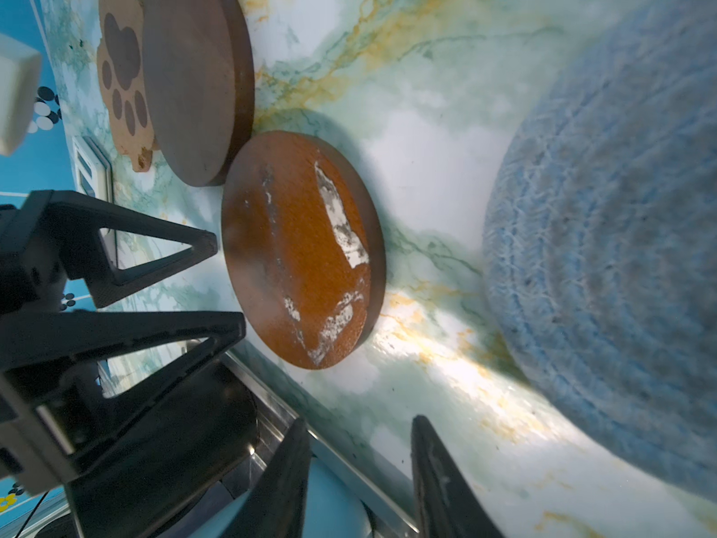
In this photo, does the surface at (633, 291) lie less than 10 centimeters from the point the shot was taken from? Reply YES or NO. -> YES.
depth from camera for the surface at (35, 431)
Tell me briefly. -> The z-distance from the camera to the surface at (35, 431) is 10.2 centimeters.
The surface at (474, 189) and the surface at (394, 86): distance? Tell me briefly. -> From the surface at (474, 189) to the surface at (394, 86) it is 4.5 centimeters.
